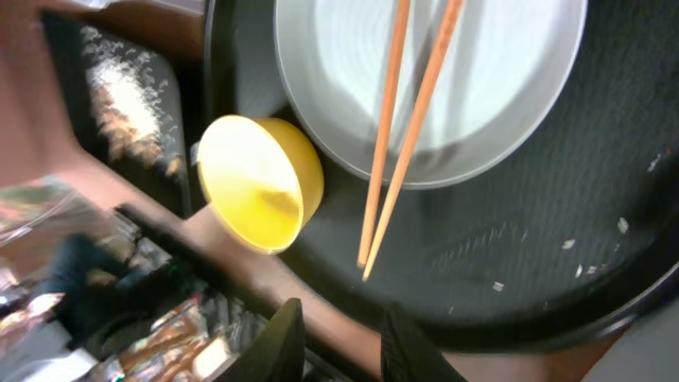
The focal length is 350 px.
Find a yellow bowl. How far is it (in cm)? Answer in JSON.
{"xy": [260, 171], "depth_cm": 34.1}
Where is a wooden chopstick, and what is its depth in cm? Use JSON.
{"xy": [383, 222], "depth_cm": 24.6}
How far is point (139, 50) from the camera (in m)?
0.391
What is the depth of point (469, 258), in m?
0.253
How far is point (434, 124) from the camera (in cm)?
23.0
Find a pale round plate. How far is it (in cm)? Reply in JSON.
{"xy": [510, 57], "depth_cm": 19.0}
